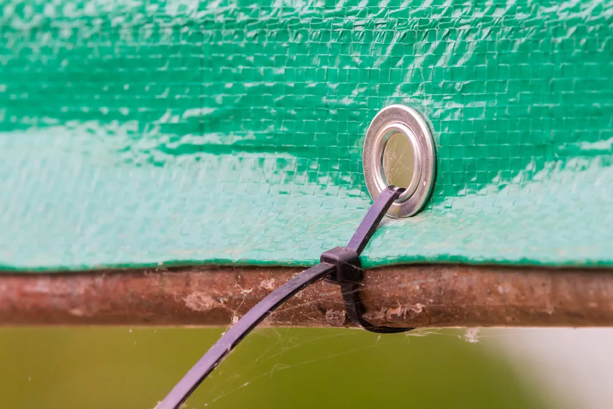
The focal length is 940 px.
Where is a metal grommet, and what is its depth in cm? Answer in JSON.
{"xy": [418, 159], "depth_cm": 19.9}
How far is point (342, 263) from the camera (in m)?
0.190
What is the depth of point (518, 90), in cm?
19.2
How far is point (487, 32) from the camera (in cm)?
19.4
